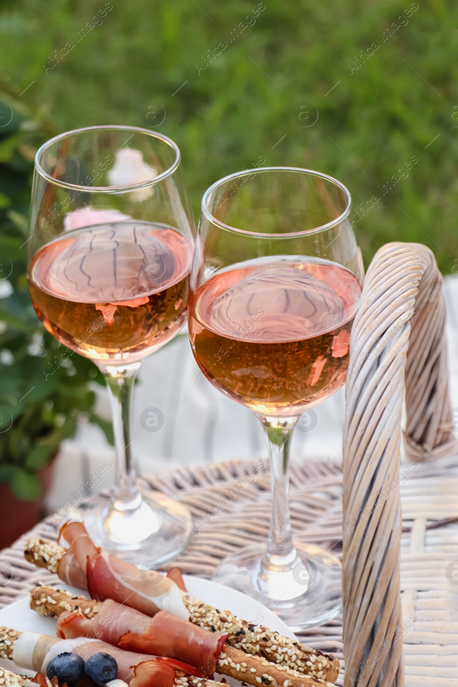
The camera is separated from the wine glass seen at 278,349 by 514 millimetres.
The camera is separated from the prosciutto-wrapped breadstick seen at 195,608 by 530 millimetres.
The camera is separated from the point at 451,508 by 628 millimetres.
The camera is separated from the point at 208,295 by 549 millimetres.
